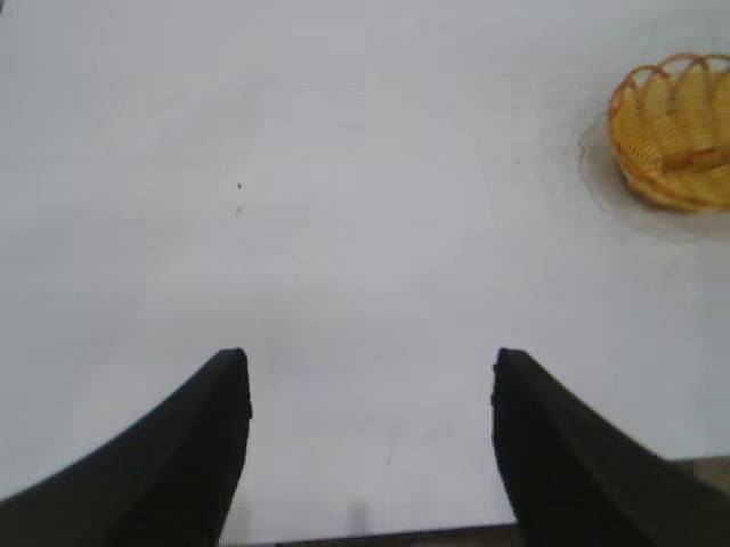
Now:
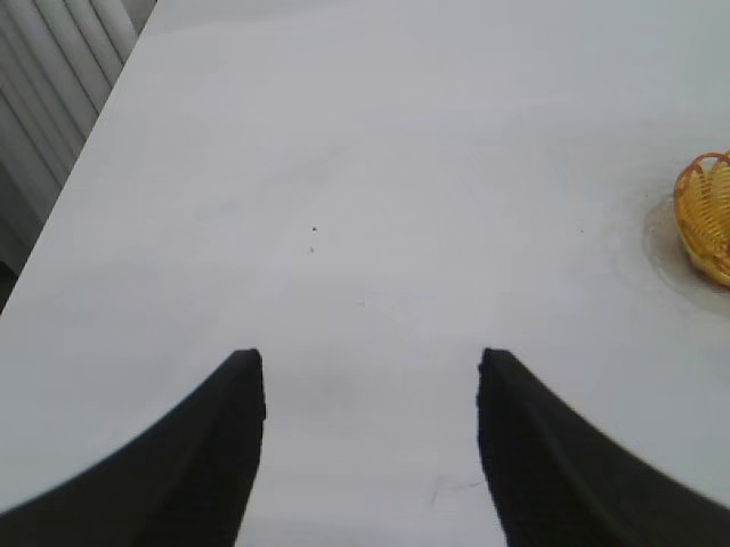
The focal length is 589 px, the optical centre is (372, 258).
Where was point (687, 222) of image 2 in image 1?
[622, 143]
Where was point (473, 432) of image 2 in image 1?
[427, 382]
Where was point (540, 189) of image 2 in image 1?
[473, 120]
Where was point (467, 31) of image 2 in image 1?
out of view
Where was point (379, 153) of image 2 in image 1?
[301, 95]
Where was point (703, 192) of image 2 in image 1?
[637, 108]
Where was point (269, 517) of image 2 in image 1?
hidden
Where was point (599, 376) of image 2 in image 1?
[546, 310]
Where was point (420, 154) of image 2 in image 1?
[345, 92]
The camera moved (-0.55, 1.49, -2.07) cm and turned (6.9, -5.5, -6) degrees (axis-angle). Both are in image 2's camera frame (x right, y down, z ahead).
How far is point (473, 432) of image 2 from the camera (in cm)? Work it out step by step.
In image 1: (427, 382)
Lens distortion: small
With the camera's turn undone = (427, 382) rotated by (-6.9, 5.5, 6) degrees = (470, 469)
Parallax in y = 469 - 432 = 37 px
Pixels from centre = 469 - 258 = 211 px
Depth = (focal length * move down - pixels from centre * move ahead) / parallax = (589 * 1.49 - 211 * (-2.07)) / 37 = (877.61 - (-436.77)) / 37 = 1314.38 / 37 = 35.5 cm
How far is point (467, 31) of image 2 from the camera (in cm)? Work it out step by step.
In image 1: out of view, so can't triangulate
Depth ≈ 58.7 cm
